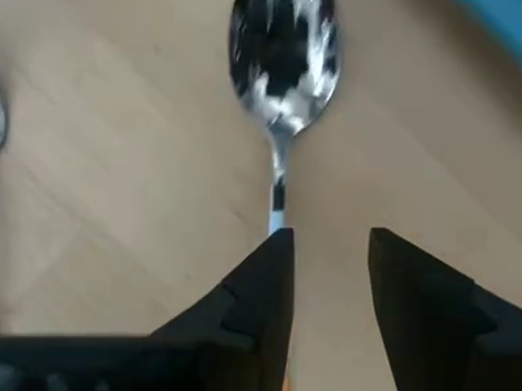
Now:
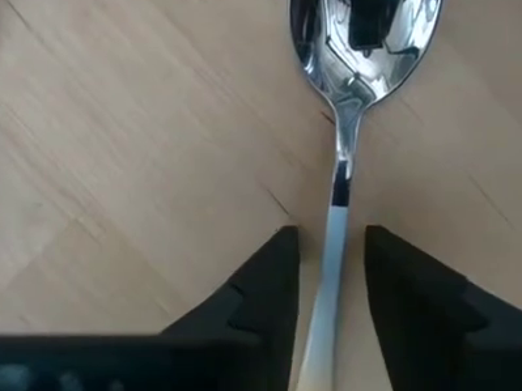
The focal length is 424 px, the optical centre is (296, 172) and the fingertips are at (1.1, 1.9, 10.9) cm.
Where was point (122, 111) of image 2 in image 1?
[112, 148]
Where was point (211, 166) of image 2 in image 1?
[184, 187]
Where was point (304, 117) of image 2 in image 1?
[249, 145]
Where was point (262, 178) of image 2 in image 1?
[221, 193]
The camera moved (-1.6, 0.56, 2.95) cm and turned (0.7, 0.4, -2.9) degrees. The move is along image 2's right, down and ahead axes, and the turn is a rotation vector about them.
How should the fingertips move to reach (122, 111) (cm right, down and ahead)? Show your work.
Match in image 1: (112, 148)
Lens distortion: small
With the camera's turn undone = (112, 148) rotated by (-0.7, -0.4, 2.9) degrees = (110, 144)
Parallax in y = 144 − 111 = 33 px
Pixels from centre = 144 − 172 = -28 px
Depth = (focal length × move down − pixels from centre × move ahead) ÷ parallax = (424 × 0.56 − (-28) × 2.95) ÷ 33 = (237.44 − (-82.6)) ÷ 33 = 320.04 ÷ 33 = 9.7 cm
Right of the camera = (x − centre x) × depth ÷ focal length = (122 − 296) × 9.7 ÷ 424 = -4.0 cm
Down from the camera = (y − centre y) × depth ÷ focal length = (111 − 172) × 9.7 ÷ 424 = -1.4 cm
Offset = (right, down, depth) − fingertips = (-4.0, -1.4, 9.7) − (1.1, 1.9, 10.9) = (-5.1, -3.3, -1.2) cm
If I closed now, would that point be between the fingertips? no
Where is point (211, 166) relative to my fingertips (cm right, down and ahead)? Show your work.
Match in image 1: (184, 187)
Lens distortion: small
With the camera's turn undone = (184, 187) rotated by (-0.7, -0.4, 2.9) degrees = (180, 186)
Parallax in x = 180 − 211 = -31 px
Pixels from centre = 180 − 296 = -116 px
Depth = (focal length × move right − pixels from centre × move ahead) ÷ parallax = (424 × (-1.6) − (-116) × 2.95) ÷ (-31) = (-678.4 − (-342.2)) ÷ (-31) = -336.2 ÷ (-31) = 10.8 cm
Right of the camera = (x − centre x) × depth ÷ focal length = (211 − 296) × 10.8 ÷ 424 = -2.2 cm
Down from the camera = (y − centre y) × depth ÷ focal length = (166 − 172) × 10.8 ÷ 424 = -0.2 cm
Offset = (right, down, depth) − fingertips = (-2.2, -0.2, 10.8) − (1.1, 1.9, 10.9) = (-3.3, -2.1, -0.1) cm
If I closed now, would that point be between the fingertips? no
